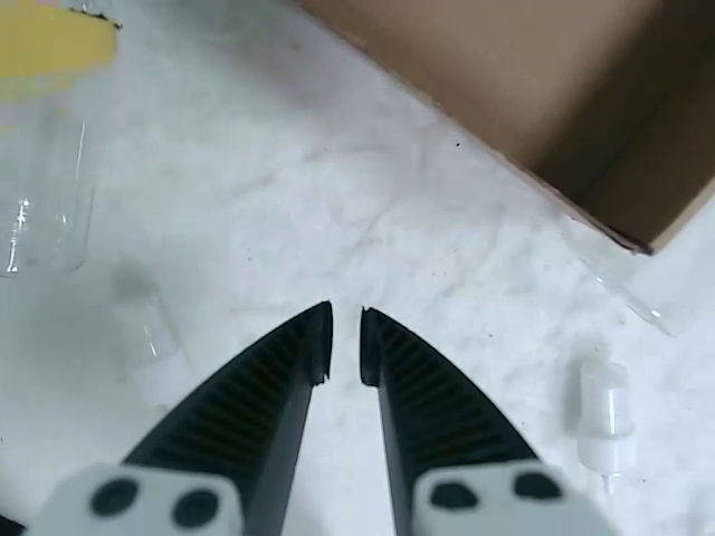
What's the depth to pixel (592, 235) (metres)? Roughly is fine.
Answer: 0.20 m
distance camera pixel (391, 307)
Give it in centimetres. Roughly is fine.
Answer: 20 cm
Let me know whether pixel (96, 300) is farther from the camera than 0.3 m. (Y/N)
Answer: N
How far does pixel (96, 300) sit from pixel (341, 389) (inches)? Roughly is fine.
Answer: 4 in
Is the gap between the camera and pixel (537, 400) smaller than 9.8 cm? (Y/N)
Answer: N
